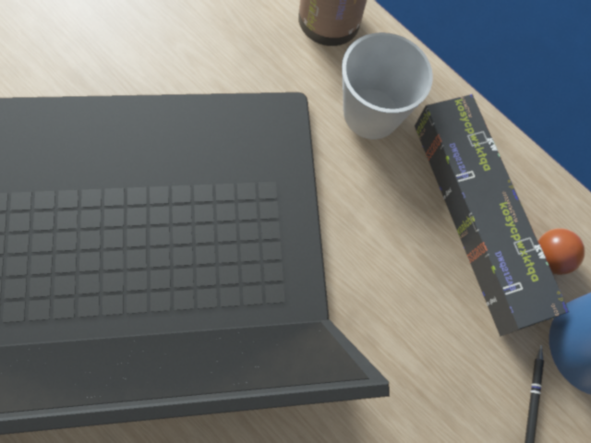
estimated 3D distance, the cup located at <383, 83> to the box located at <488, 216> - 0.170 meters
lens-to-ball located at <562, 250> distance - 0.532 meters
distance between the ball located at <562, 250> and the spot at pixel <316, 156> - 0.240 meters
